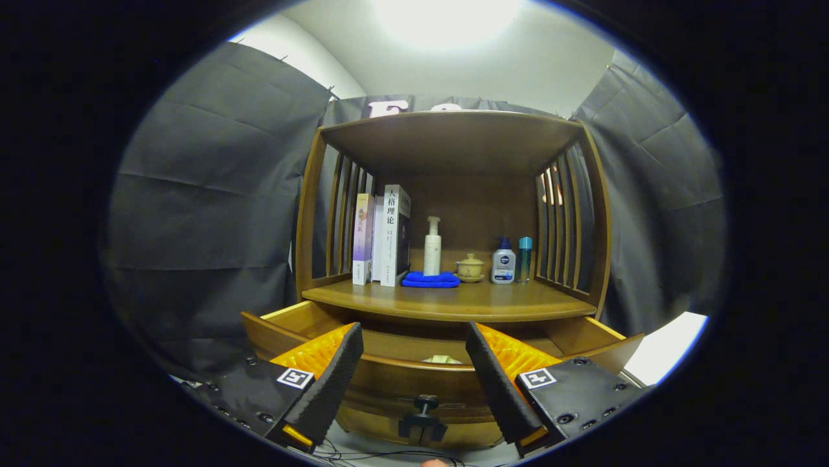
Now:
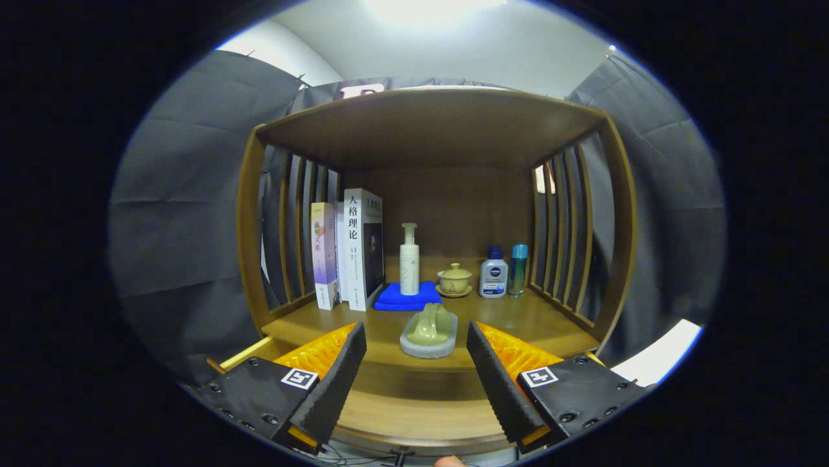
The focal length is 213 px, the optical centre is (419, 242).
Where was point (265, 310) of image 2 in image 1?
[309, 278]
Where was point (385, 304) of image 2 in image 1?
[411, 281]
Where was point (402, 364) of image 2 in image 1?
[431, 313]
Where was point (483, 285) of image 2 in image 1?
[494, 272]
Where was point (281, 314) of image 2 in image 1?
[320, 285]
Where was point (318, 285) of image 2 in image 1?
[356, 262]
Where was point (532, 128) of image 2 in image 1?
[529, 140]
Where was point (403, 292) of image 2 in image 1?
[426, 274]
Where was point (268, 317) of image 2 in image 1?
[310, 284]
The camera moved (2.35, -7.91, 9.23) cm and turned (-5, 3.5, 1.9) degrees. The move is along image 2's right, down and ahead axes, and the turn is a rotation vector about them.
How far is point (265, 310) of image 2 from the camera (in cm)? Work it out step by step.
Match in image 1: (309, 278)
Lens distortion: too large to triangulate
Estimated depth: about 27.2 cm
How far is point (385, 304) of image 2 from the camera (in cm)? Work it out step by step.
Match in image 1: (411, 281)
Lens distortion: too large to triangulate
Estimated depth: about 39.7 cm
